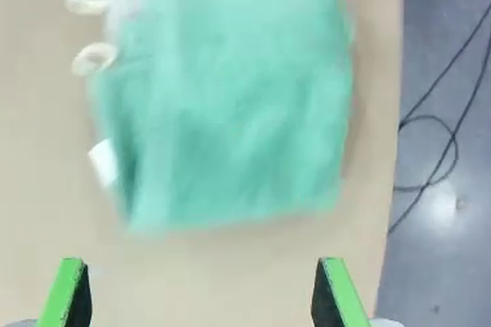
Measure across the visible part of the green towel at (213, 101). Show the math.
True span ≈ 18.3 cm
Opposite edges: (94, 106), (351, 97)
Span in the image = √((351 - 94)² + (106 - 97)²) = 257 px
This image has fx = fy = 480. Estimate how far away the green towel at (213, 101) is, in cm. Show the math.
Depth = focal length · true span / span in the image = 480 · 18.3 / 257 = 34.2 cm
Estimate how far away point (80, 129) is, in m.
0.428
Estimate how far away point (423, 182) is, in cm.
118.6
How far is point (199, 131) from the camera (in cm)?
32.0
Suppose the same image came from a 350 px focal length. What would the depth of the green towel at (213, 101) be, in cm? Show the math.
Depth = focal length · true span / span in the image = 350 · 18.3 / 257 = 24.9 cm
